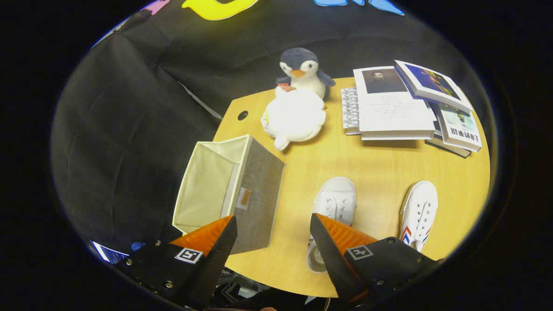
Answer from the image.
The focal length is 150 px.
> depth of the surface at [177, 182] relative to the wooden table seen at [371, 169], how much more
(Unit: millimeters) Tell me briefly.
Around 582 mm deeper.
> Of the surface at [214, 134] and the white plush seen at [294, 116], which lies nearer to the camera? Tell me briefly.
The white plush seen at [294, 116] is closer to the camera.
> Depth reading at the plush penguin seen at [302, 69], in millimeters? Tell me briefly.
I'd say 327 mm.
> Is it the surface at [384, 215] or the surface at [185, 216] that's farther from the camera? Tell me briefly.
The surface at [185, 216] is more distant.
> Judging from the image, how far is the wooden table seen at [371, 169] from the surface at [214, 134], in millimeters? Tell me briefly.
Looks like 1097 mm.
